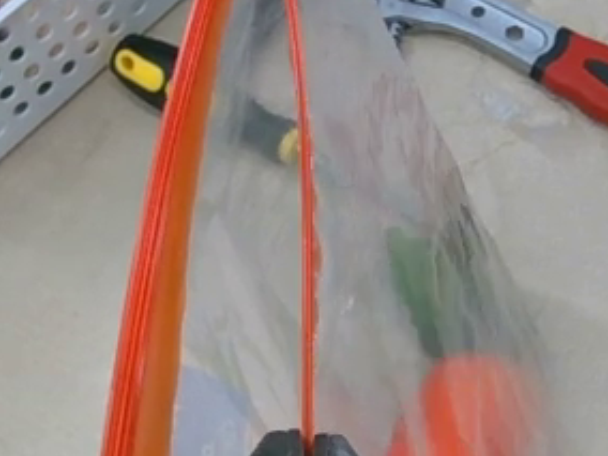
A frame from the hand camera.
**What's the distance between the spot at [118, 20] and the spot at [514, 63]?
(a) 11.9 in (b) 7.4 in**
(b)

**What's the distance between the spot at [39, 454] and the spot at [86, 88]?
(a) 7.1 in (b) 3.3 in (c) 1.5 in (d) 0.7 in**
(a)

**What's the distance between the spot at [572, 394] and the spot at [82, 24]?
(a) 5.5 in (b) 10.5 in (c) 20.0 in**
(b)

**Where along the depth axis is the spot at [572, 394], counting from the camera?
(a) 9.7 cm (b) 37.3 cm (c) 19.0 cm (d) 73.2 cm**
(b)

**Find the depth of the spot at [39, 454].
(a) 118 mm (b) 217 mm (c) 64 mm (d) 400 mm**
(d)

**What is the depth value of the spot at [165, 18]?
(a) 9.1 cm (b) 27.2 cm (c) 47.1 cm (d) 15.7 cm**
(c)

